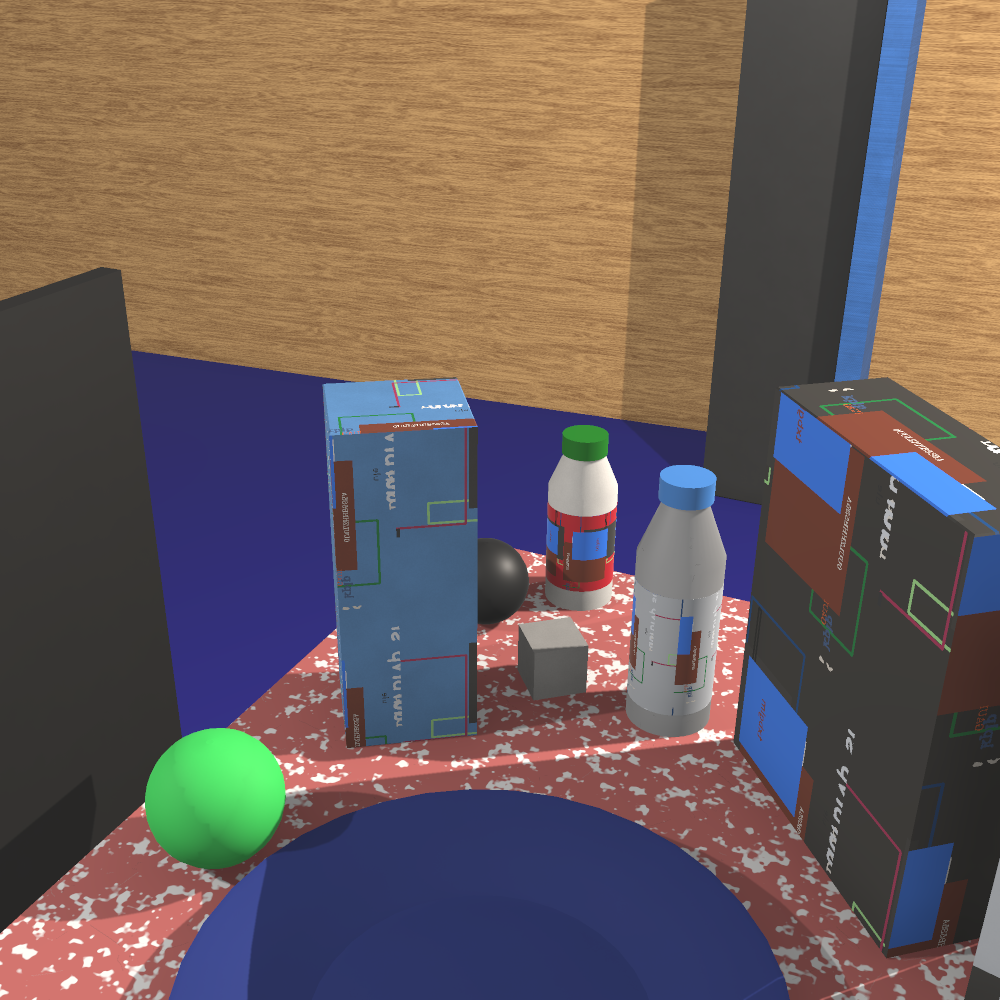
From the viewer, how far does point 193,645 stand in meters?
2.150

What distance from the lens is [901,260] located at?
2.744m

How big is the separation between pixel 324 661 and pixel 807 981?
1.147 feet

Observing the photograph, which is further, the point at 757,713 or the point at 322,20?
the point at 322,20

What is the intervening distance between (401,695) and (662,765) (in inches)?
5.89

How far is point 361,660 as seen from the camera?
64.6 cm

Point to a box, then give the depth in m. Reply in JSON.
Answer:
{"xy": [404, 557], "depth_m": 0.623}

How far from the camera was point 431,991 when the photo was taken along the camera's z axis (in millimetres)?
514

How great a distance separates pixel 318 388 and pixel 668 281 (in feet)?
3.367

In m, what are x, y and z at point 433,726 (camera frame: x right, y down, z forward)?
(-0.038, 0.128, 0.673)

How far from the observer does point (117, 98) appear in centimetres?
326.9

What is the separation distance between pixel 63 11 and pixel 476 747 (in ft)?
10.353

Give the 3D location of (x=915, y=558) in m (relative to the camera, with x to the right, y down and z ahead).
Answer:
(0.168, 0.024, 0.482)

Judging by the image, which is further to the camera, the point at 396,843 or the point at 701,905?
the point at 396,843

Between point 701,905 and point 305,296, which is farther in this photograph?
point 305,296

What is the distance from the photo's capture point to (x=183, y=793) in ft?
1.805

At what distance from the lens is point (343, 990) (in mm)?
514

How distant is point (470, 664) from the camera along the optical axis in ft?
2.163
